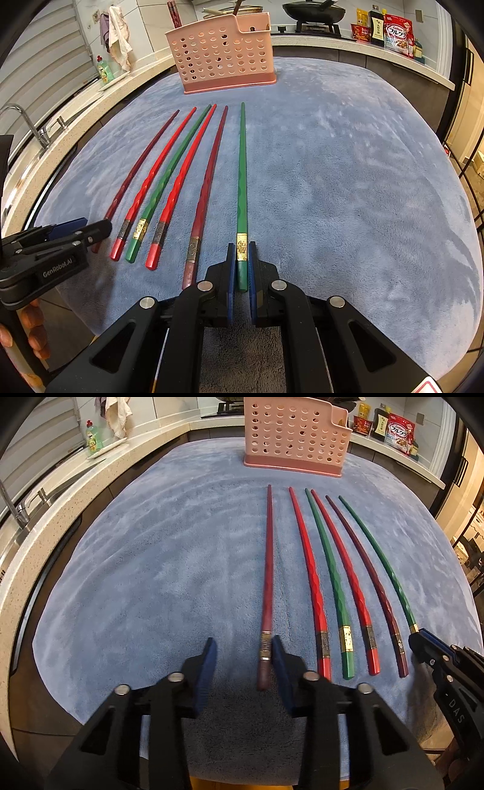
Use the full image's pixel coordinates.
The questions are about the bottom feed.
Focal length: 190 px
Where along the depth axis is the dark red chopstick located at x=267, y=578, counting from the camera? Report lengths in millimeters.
~150 millimeters
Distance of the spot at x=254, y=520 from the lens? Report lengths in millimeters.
~188 millimeters
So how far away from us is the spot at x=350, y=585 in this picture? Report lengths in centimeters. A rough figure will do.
~15 centimeters
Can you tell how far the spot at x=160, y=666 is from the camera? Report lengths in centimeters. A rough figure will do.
~12 centimeters
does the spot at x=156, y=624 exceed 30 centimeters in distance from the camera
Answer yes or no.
no
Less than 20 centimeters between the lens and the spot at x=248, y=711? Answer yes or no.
yes
